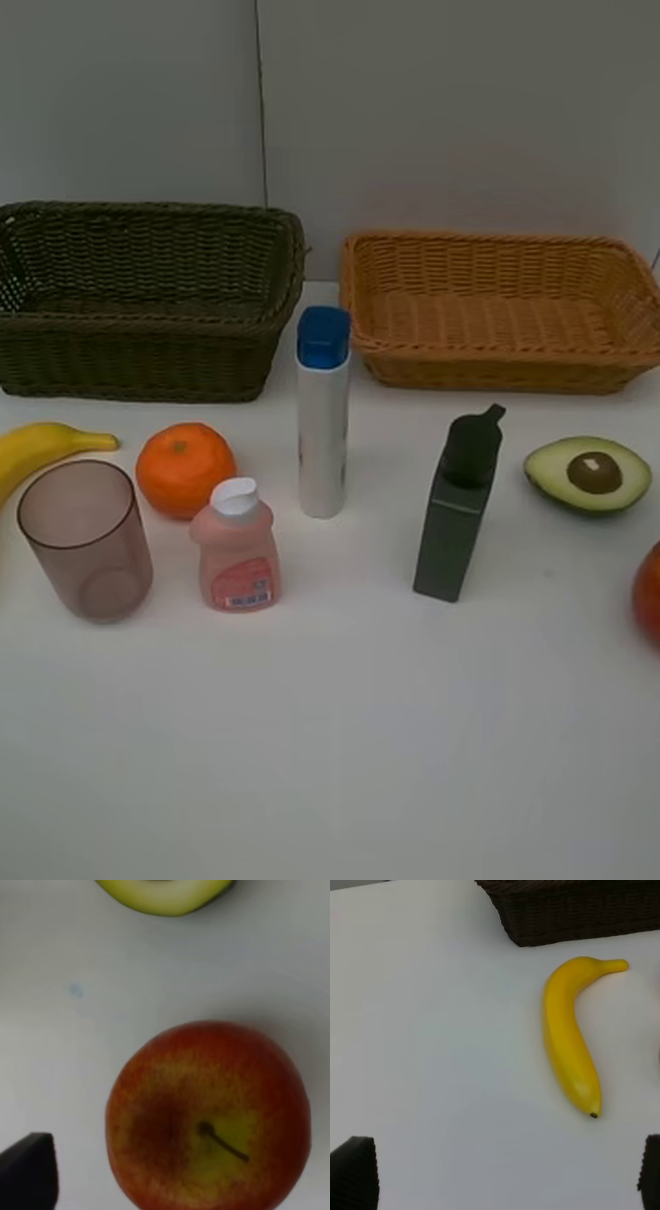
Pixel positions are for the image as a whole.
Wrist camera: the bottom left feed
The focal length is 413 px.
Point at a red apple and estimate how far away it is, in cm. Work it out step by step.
Pixel: (207, 1117)
Endpoints: (106, 1115), (309, 1115)
Size in the image = 309 - 106 = 203 px
Actual size: about 7.3 cm
Distance from the camera = focal length * actual size / size in the image = 413 * 7.3 / 203 = 14.9 cm
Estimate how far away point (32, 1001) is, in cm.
21.6
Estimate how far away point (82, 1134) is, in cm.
21.7
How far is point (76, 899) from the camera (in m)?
0.209
